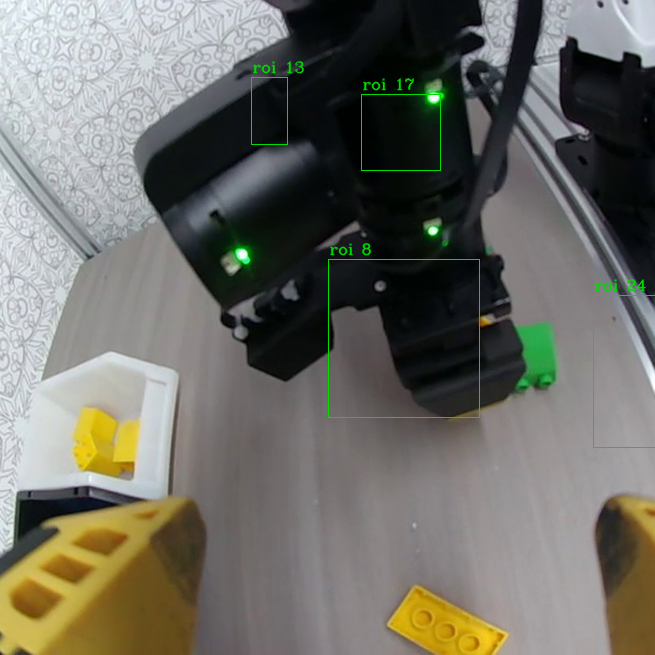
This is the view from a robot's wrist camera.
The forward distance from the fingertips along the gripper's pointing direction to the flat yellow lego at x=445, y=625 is 4.4cm.
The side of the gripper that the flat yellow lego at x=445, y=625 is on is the right.
